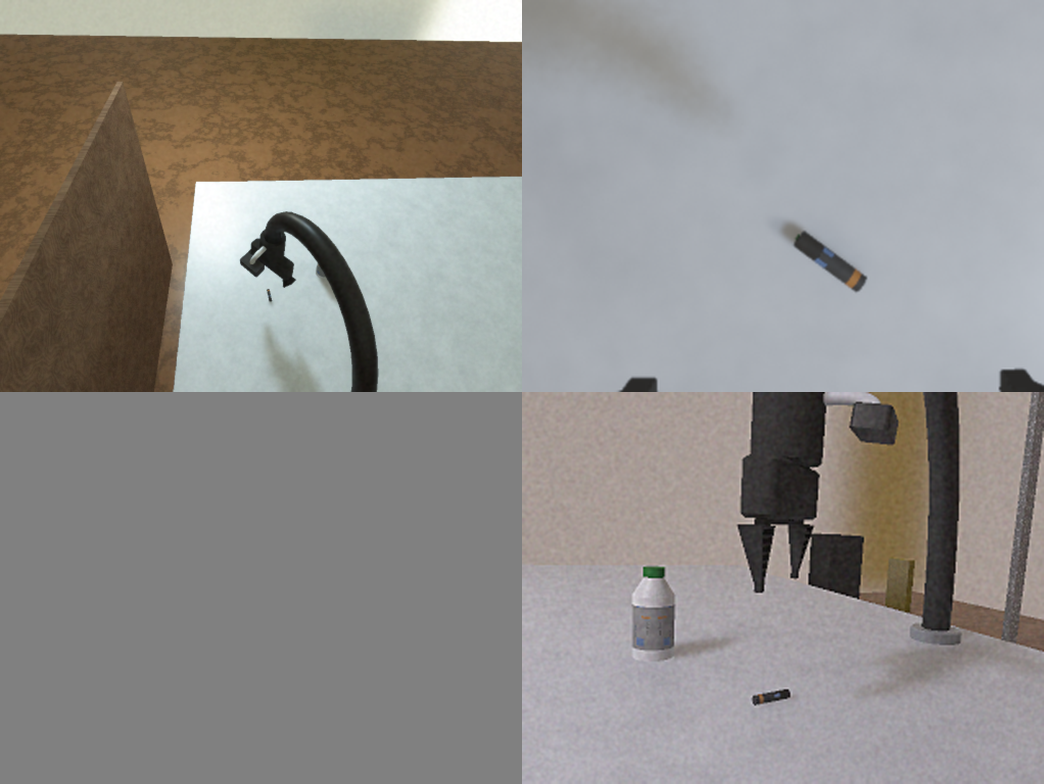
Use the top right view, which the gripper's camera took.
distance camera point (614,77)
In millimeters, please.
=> About 280 mm.
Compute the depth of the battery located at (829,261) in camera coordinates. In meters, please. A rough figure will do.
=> 0.28 m, roughly.
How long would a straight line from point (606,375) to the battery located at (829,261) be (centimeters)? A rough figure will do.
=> 15 cm or so.
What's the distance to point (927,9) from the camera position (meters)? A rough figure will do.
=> Looks like 0.26 m.
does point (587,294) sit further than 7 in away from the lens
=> yes
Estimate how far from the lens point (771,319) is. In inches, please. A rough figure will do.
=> About 12 in.
